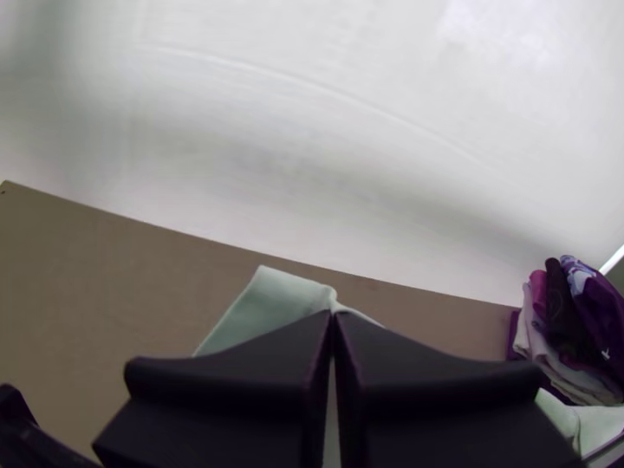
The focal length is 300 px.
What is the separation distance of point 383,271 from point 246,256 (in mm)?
248

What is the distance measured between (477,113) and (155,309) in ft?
1.470

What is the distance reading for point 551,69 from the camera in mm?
263

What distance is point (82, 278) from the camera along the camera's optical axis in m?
0.255

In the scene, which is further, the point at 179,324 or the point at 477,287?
the point at 477,287

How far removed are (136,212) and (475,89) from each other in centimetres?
50.5

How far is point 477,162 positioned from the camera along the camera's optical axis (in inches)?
14.98

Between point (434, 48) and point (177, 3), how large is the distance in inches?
11.35

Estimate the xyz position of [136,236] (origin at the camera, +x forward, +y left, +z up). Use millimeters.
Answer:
(323, 217, -2)

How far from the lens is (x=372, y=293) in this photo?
403mm

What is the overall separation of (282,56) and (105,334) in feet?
1.101

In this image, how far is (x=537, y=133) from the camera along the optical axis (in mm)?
338

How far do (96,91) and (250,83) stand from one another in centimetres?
20.5

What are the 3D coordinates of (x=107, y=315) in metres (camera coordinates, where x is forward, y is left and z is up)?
(0.244, 0.209, -0.080)

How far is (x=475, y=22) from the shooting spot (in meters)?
0.241

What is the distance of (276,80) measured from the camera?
0.299m

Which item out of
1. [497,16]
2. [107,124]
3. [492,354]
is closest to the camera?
[497,16]

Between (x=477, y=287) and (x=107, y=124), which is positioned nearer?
(x=107, y=124)

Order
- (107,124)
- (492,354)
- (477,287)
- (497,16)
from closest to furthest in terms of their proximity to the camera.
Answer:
(497,16)
(107,124)
(492,354)
(477,287)

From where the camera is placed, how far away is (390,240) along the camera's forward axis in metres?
0.476

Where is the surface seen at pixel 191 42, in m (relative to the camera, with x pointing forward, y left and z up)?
(0.256, 0.134, 0.207)

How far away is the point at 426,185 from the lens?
1.339 feet

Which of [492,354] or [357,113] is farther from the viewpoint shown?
[492,354]
